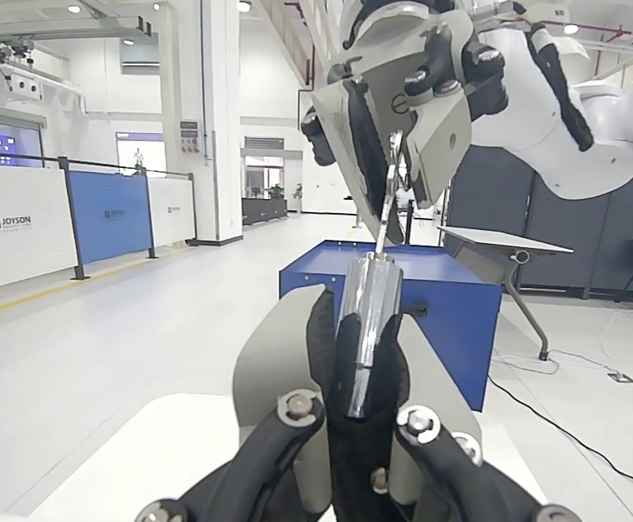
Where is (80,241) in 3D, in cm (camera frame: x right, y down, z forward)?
(-244.5, -19.7, 433.1)

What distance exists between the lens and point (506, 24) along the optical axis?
0.214 metres

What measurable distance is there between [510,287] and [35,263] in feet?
13.270

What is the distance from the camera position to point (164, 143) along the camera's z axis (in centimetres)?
598.4

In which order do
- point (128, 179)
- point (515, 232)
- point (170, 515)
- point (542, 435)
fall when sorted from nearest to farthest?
point (170, 515)
point (542, 435)
point (515, 232)
point (128, 179)

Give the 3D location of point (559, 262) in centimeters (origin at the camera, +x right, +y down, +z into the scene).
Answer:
(260.2, -1.3, 396.7)

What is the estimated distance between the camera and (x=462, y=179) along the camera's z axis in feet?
13.325

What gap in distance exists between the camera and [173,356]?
2332 millimetres

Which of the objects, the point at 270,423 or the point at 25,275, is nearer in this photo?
the point at 270,423

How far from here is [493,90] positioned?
161mm

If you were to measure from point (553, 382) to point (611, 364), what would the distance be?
24.72 inches

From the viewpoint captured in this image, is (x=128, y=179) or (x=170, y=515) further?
(x=128, y=179)

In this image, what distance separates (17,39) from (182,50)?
7.637 ft

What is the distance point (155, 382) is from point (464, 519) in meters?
2.218

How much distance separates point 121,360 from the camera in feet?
7.456

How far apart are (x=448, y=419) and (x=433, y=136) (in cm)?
9.2

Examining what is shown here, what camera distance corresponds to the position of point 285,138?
25.426ft

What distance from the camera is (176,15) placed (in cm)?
536.4

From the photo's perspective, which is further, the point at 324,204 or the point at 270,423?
the point at 324,204

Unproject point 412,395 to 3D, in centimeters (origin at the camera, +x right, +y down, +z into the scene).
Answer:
(2.2, 3.1, 8.7)

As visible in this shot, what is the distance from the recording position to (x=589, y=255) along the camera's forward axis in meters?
3.893

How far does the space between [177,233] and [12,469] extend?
5.157 metres

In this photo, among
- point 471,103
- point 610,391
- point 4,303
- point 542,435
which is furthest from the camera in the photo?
point 4,303
